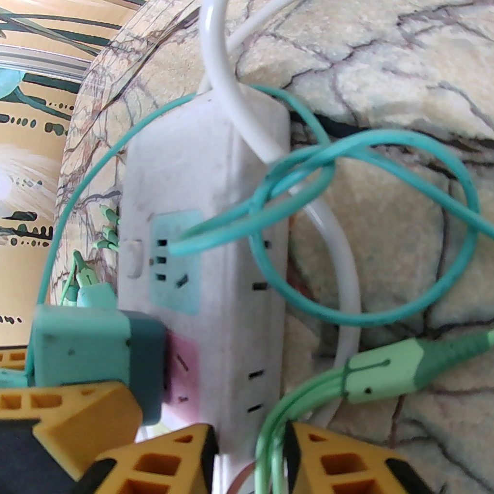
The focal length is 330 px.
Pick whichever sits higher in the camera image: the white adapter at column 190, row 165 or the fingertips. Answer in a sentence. The white adapter at column 190, row 165 is higher in the camera image.
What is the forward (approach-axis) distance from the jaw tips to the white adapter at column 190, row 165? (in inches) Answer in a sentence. Moving straight along its axis, the tool tip reaches the level of the white adapter after 1.8 in.
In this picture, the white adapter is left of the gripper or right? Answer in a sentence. To line up with the white adapter, the gripper must shift left.
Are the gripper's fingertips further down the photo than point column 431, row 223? Yes.
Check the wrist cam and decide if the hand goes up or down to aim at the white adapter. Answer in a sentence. For the jaws to point directly at the white adapter, the camera frame direction is up.
